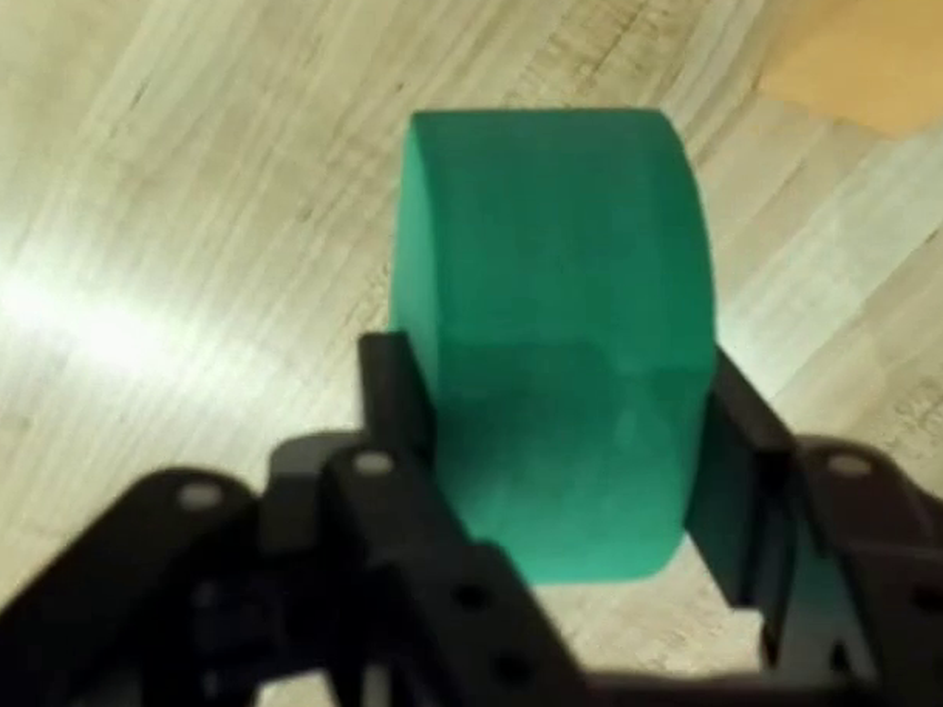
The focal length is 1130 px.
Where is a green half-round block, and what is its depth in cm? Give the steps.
Position in the image: (555, 291)
Opposite edges: (553, 112), (553, 580)
Apparent span = 580 - 112 = 468 px
True span ≈ 6.6 cm
Depth = focal length · true span / apparent span = 1130 · 6.6 / 468 = 15.9 cm
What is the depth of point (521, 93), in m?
0.27
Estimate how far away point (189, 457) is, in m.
0.32
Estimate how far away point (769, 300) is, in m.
0.29
